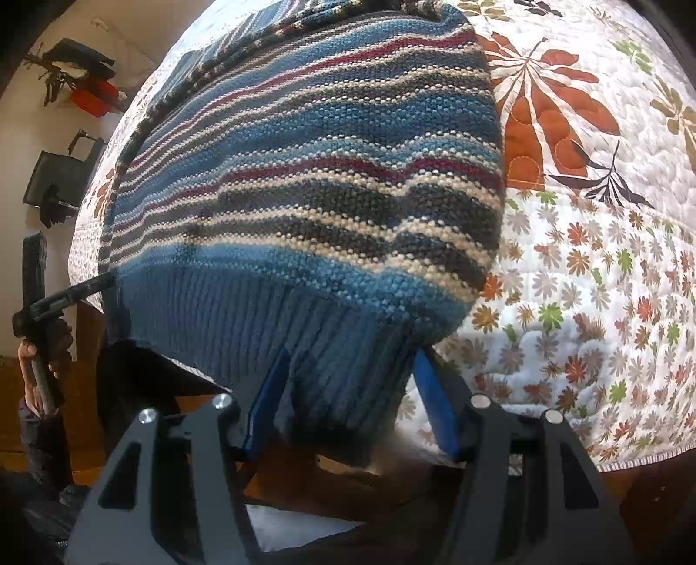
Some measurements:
Operator: Could you estimate how far the knitted sweater at [304, 174] is from the camera, in cm? Round it.
Robot: 15 cm.
Operator: Along the viewing direction, how far away is the surface at [242, 327], in cm? Round it.
Robot: 15 cm.
Operator: How far is the knitted sweater at [304, 174] away from the surface at [242, 327], in cm? Round it.
Robot: 10 cm.
